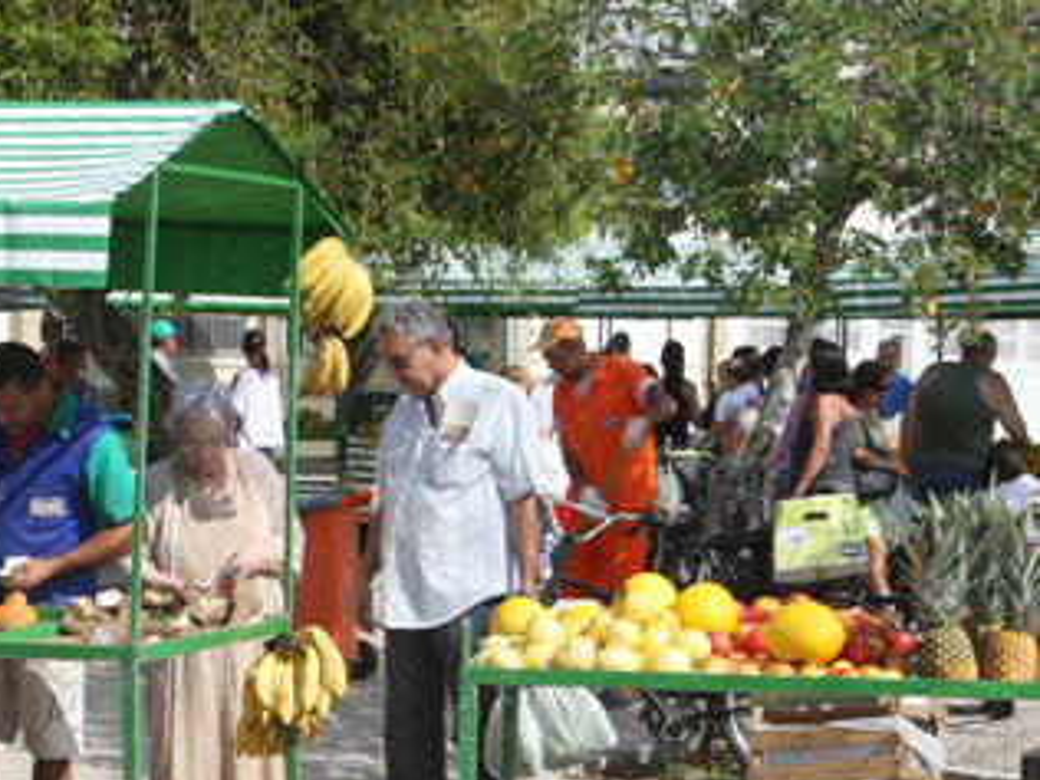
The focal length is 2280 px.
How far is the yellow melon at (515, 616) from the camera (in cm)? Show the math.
Edges: (490, 614), (537, 614)
True size ≈ 13.5 cm
Apparent size = 537 - 490 = 47 px
Depth = focal length × true size / apparent size = 2280 × 13.5 / 47 = 654.9 cm
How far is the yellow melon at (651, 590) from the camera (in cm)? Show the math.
Edges: (618, 594), (678, 597)
True size ≈ 17.1 cm
Apparent size = √((678 - 618)² + (597 - 594)²) = 60 px
Depth = focal length × true size / apparent size = 2280 × 17.1 / 60 = 649.8 cm
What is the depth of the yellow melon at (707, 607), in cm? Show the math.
Edges: (675, 608), (740, 608)
True size ≈ 17.9 cm
Apparent size = 740 - 675 = 65 px
Depth = focal length × true size / apparent size = 2280 × 17.9 / 65 = 627.9 cm
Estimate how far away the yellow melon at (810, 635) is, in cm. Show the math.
Edges: (764, 631), (846, 631)
True size ≈ 21.3 cm
Apparent size = 846 - 764 = 82 px
Depth = focal length × true size / apparent size = 2280 × 21.3 / 82 = 592.2 cm
